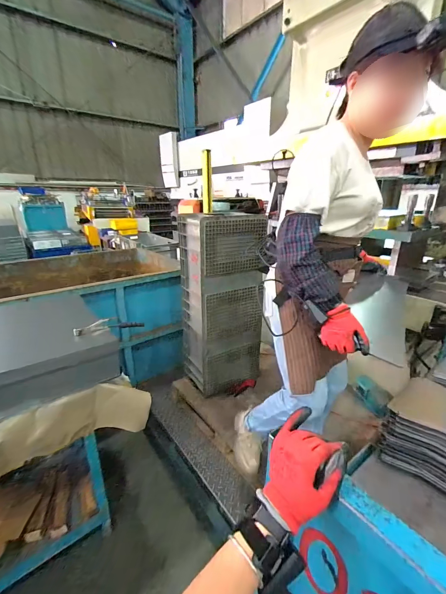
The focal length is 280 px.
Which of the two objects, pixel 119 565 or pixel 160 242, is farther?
pixel 160 242

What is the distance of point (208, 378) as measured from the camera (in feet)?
4.62

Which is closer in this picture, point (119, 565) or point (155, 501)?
point (119, 565)

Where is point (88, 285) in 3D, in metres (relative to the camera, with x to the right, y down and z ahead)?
(-0.737, -0.062, 1.521)

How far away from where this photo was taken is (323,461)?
0.37m

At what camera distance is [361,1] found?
3.875 ft

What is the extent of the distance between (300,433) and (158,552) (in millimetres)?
1154

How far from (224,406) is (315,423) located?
0.53 metres

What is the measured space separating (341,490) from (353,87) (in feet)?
2.75

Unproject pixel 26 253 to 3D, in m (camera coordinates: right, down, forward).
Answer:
(-1.517, -0.334, 2.137)

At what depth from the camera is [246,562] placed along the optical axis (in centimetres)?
33.5

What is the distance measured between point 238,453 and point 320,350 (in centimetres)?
60.5

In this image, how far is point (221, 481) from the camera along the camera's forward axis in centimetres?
116.5

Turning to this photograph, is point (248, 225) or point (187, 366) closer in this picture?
point (248, 225)

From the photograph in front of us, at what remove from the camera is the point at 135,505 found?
1208mm

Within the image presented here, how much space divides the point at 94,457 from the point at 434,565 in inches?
41.58

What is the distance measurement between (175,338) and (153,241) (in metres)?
1.15

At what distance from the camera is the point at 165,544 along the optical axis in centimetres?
114.5

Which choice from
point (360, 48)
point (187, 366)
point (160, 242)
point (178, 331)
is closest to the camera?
point (360, 48)

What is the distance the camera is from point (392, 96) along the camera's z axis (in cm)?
67.3

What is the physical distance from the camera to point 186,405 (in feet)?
4.72

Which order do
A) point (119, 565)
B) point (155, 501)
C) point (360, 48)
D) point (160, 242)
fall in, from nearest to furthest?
point (360, 48)
point (119, 565)
point (155, 501)
point (160, 242)

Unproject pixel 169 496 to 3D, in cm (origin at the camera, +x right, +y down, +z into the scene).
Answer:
(-24.0, 89.1, 123.8)
